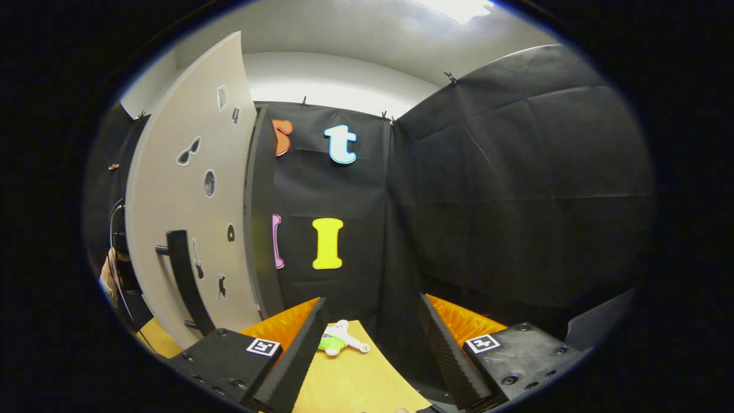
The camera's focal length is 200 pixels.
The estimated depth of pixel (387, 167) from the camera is 118.6 centimeters.
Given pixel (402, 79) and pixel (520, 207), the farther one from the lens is pixel (402, 79).
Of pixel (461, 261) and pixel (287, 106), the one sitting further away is pixel (287, 106).
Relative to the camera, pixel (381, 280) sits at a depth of 111.1 centimeters.
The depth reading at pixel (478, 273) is 55.1 centimeters.
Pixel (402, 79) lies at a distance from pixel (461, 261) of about 178.8 centimeters.
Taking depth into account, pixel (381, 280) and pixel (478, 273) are 68.3 centimeters apart.
